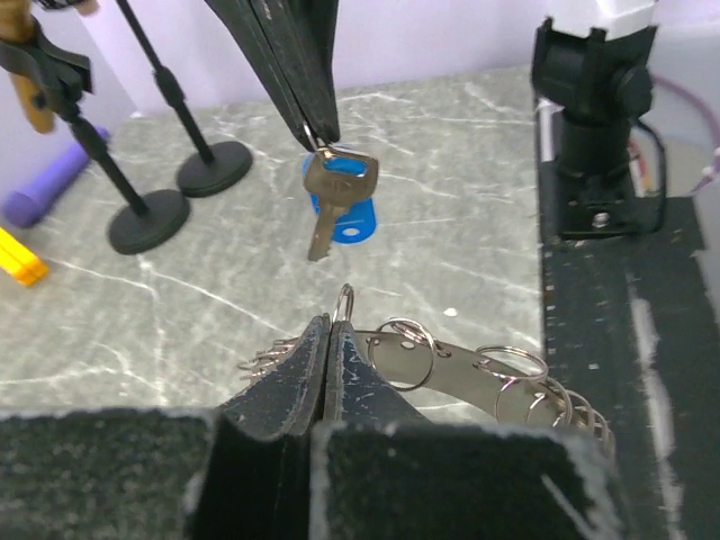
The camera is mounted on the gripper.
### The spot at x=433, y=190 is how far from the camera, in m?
about 0.531 meters

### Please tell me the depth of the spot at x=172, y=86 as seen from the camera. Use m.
about 0.576 meters

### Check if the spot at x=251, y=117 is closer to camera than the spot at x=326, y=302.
no

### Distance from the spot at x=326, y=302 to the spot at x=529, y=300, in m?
about 0.180 meters

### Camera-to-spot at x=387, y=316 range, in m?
about 0.429 meters

